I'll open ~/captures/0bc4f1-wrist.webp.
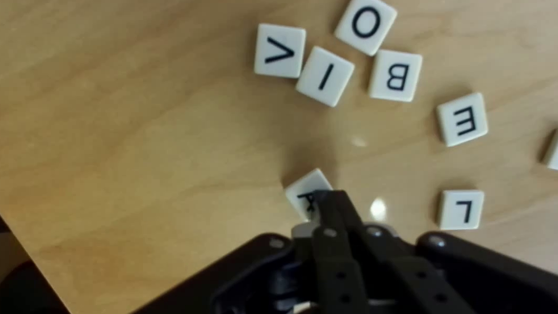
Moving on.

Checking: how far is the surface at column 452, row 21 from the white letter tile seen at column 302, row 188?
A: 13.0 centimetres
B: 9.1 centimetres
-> B
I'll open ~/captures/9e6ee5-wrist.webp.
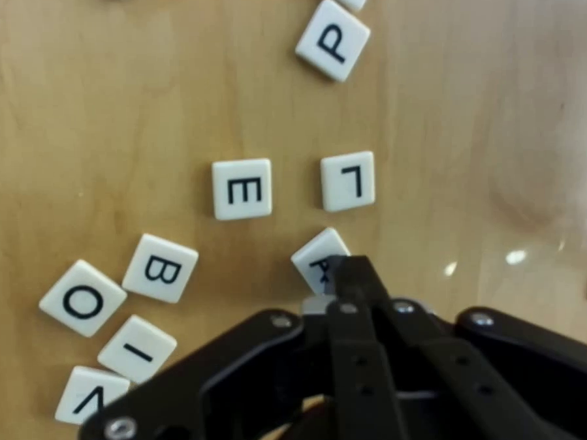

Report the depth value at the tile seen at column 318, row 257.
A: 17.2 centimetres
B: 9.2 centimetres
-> A
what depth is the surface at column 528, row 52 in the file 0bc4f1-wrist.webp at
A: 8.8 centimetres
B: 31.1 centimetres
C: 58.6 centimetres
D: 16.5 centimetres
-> D
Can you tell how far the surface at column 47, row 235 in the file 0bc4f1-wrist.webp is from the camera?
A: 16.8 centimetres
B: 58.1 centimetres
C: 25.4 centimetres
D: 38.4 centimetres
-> A
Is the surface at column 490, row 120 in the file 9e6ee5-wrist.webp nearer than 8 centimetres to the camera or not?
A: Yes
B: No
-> B
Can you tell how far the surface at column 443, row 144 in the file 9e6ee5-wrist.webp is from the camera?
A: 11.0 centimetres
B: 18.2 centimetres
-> B
